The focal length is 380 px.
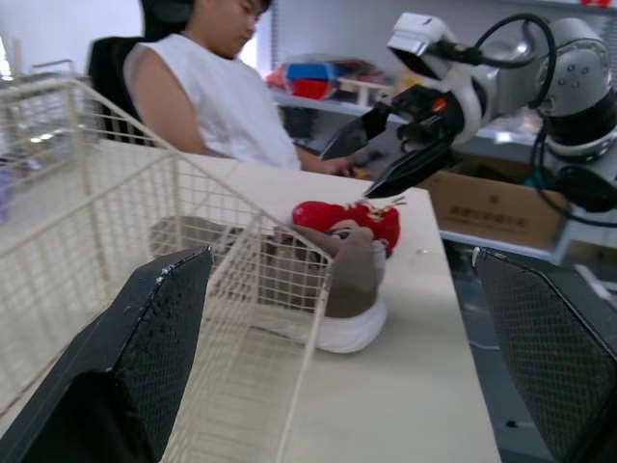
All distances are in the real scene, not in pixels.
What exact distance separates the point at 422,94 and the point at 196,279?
1.003 feet

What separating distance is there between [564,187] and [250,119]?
2.571 feet

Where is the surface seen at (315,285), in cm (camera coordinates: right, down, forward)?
(0.5, 4.8, 34.6)

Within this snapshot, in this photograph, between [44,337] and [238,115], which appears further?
[238,115]

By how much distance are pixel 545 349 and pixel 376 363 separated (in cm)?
31.4

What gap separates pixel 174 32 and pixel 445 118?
0.939 metres

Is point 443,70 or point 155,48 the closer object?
point 443,70

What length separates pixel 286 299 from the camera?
37.1cm

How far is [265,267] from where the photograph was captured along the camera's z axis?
14.05 inches

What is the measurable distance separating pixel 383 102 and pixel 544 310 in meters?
0.321

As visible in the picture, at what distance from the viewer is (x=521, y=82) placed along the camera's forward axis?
328mm

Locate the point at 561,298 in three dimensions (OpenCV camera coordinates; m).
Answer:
(0.045, 0.012, 0.067)

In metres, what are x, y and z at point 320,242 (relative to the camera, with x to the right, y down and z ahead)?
(0.010, 0.010, 0.351)

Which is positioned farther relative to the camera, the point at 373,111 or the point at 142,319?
the point at 373,111

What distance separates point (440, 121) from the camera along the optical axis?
321 millimetres

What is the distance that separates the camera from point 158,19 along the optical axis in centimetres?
97.8

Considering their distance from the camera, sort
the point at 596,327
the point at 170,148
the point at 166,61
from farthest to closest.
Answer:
the point at 166,61, the point at 170,148, the point at 596,327

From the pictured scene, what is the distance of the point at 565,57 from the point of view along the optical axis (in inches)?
12.23

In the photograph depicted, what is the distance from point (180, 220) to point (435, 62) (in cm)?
25.3

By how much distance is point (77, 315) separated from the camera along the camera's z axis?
0.360 meters

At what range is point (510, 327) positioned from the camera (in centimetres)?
8.6

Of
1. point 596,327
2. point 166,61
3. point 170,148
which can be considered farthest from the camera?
point 166,61

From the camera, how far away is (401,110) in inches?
13.48
